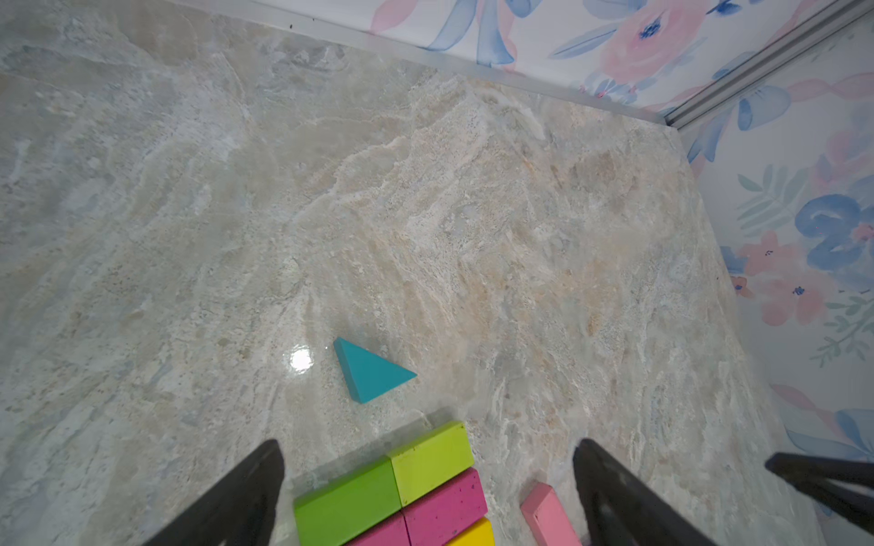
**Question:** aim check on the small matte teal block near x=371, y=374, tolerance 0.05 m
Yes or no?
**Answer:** No

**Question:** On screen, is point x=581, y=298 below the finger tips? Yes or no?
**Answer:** No

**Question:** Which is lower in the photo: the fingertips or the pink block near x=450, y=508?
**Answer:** The pink block near x=450, y=508

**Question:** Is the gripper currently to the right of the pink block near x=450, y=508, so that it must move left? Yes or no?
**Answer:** No

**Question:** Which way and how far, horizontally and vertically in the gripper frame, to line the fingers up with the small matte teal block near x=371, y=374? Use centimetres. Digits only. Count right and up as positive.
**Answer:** (-3.9, -5.6)

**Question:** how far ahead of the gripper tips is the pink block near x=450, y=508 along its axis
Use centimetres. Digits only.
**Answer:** 5.8

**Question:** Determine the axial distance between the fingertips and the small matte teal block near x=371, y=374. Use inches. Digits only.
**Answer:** 3.6

